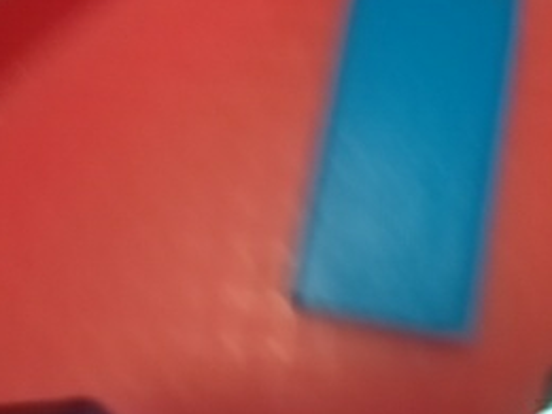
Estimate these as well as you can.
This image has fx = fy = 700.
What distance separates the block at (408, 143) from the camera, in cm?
12.2 centimetres.
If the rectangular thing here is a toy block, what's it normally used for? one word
Building
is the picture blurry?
Yes, it's quite blurry.
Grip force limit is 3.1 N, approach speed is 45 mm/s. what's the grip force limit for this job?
The grip force limit is 3.1 N.
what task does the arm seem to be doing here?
It looks like it's moving in close to a blue rectangular piece on a red surface, possibly to pick it up.
